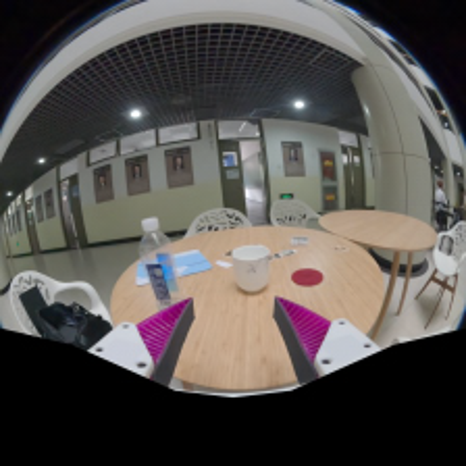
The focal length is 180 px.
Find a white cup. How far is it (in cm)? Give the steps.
Pixel: (250, 267)
Opposite edges: (234, 269), (267, 269)
Size in pixels = 267 - 234 = 33 px
Real size ≈ 7.4 cm
Depth = focal length * real size / size in pixels = 180 * 7.4 / 33 = 40.4 cm
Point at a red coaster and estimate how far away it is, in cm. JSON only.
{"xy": [306, 275], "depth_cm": 46.0}
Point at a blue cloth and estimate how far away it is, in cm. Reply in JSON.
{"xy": [184, 267], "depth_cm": 59.3}
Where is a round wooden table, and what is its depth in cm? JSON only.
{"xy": [229, 333], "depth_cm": 29.4}
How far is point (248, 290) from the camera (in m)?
0.407
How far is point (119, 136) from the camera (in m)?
3.015
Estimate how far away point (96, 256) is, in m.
3.164
